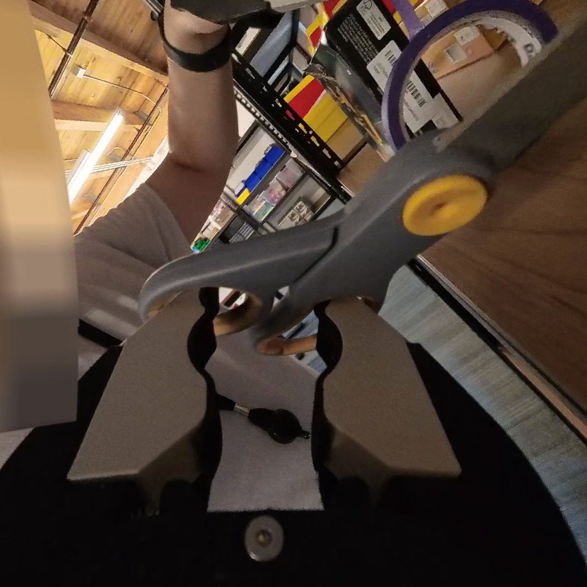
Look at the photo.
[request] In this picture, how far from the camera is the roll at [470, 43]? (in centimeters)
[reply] Approximately 42.2cm.
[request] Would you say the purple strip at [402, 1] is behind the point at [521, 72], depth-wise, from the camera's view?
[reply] Yes.
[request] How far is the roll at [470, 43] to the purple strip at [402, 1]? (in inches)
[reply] Approximately 11.5in.
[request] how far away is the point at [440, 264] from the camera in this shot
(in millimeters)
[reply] Approximately 213mm.
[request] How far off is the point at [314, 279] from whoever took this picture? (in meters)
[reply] Approximately 0.102m.
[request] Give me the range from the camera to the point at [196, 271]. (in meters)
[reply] Approximately 0.101m.
